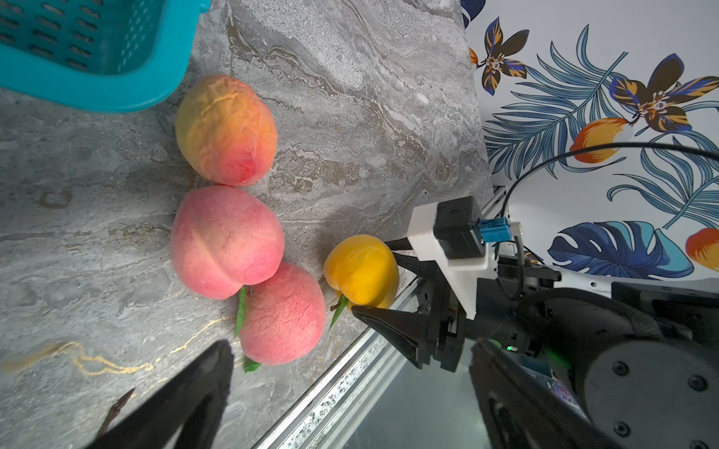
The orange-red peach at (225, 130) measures 6 cm across.
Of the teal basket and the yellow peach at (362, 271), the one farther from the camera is the yellow peach.
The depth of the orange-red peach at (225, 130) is 16 cm.
